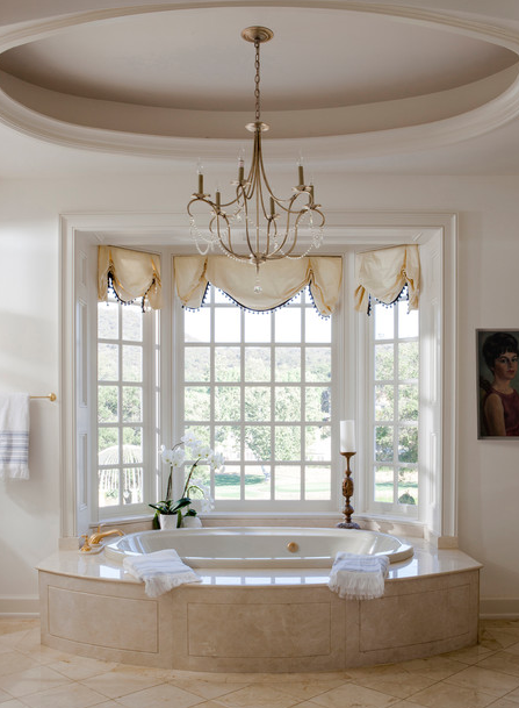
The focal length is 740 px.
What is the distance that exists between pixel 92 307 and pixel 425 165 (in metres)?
2.27

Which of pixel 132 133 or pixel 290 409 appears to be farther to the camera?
pixel 290 409

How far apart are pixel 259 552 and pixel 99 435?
4.24ft

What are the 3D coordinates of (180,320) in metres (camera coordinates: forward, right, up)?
(5.24, -0.56, 0.24)

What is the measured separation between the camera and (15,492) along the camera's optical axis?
441 centimetres

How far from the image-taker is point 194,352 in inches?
206

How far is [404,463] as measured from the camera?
4961mm

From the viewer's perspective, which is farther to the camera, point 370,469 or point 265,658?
point 370,469

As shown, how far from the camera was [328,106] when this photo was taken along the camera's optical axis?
4.13 meters

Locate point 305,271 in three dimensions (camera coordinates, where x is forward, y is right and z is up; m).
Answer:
(5.11, 0.32, 0.57)

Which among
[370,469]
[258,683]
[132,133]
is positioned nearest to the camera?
[258,683]

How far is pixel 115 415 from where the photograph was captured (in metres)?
4.96

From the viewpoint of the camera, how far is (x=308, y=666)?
3522mm

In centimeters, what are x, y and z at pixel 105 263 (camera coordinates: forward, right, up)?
(489, -102, 60)

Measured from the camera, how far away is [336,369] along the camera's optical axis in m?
5.20

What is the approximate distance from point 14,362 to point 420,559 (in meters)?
2.61

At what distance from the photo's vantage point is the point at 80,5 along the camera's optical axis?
2484 mm

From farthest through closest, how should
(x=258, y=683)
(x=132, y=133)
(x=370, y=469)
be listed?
1. (x=370, y=469)
2. (x=132, y=133)
3. (x=258, y=683)

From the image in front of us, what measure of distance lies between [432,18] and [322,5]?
0.40m

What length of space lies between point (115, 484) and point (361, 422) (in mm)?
1714

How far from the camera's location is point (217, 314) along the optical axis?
5249 mm

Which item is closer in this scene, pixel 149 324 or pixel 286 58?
pixel 286 58

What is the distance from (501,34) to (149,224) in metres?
2.37
